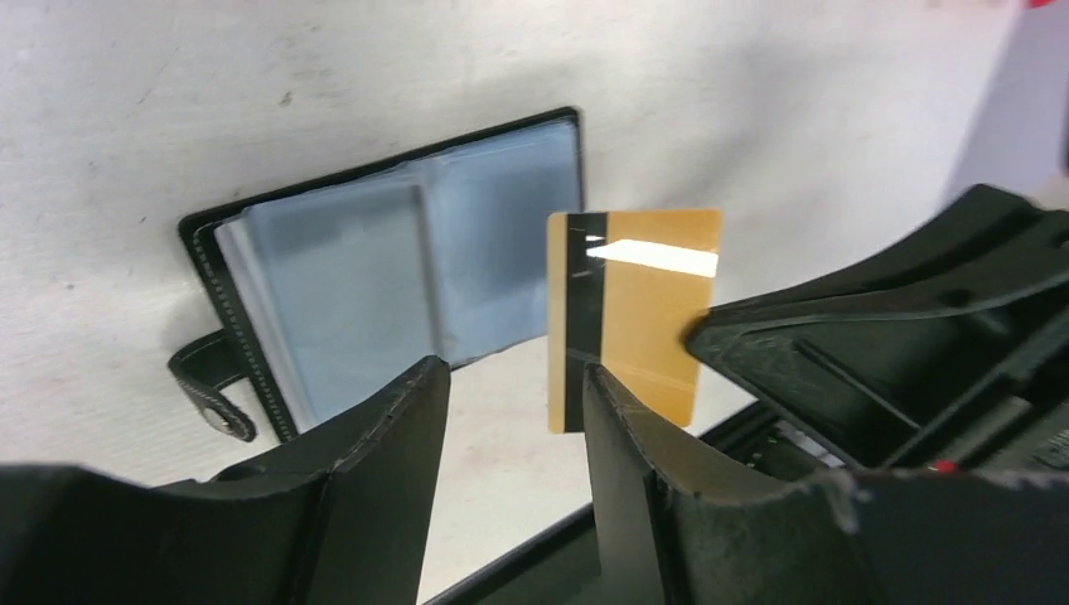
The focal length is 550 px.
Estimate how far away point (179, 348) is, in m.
0.18
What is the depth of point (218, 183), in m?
0.17
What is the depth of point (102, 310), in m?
0.16
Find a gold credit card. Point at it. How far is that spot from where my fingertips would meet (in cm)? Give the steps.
Where the fingertips would meet: at (512, 371), depth ≈ 14.9 cm
Gold credit card: at (633, 259), depth ≈ 17.4 cm
Forward = object depth − fingertip depth = 17.4 − 14.9 = 2.5 cm
Right of the fingertips ≈ 3.8 cm
Down from the fingertips ≈ -3.3 cm
Straight-line distance = √(forward² + right² + down²) = √(2.5² + 3.8² + (-3.3)²) = 5.6 cm
